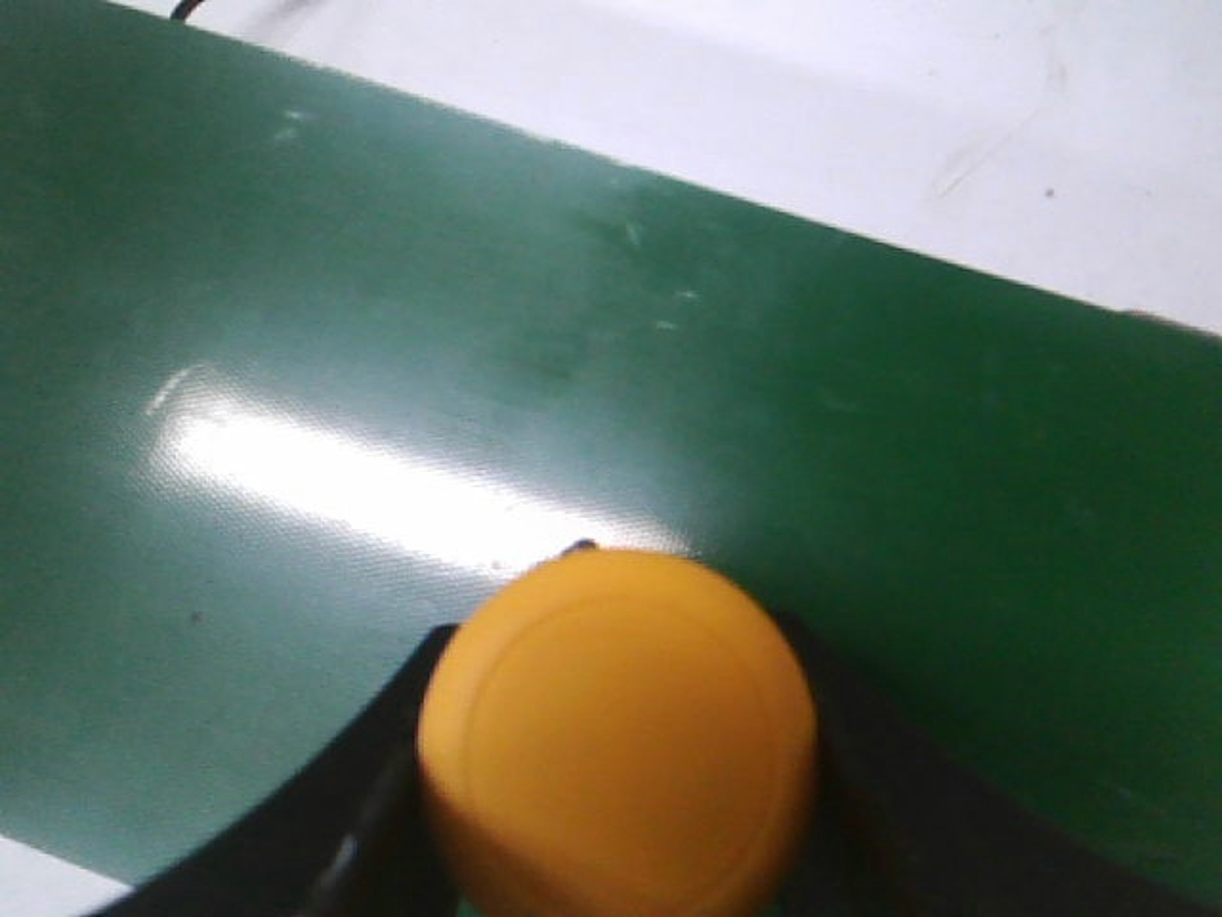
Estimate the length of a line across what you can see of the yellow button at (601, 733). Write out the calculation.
Real size ≈ 3.7 cm
Opposite edges: (419, 733), (814, 733)
Size in pixels = 814 − 419 = 395 px
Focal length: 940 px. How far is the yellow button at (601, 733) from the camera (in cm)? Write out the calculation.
Distance = focal length × real size / size in pixels = 940 × 3.7 / 395 = 8.8 cm
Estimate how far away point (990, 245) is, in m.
0.248
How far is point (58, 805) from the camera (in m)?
0.160
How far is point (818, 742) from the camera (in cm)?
8.9
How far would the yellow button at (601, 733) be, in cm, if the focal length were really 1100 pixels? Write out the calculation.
Distance = focal length × real size / size in pixels = 1100 × 3.7 / 395 = 10.3 cm
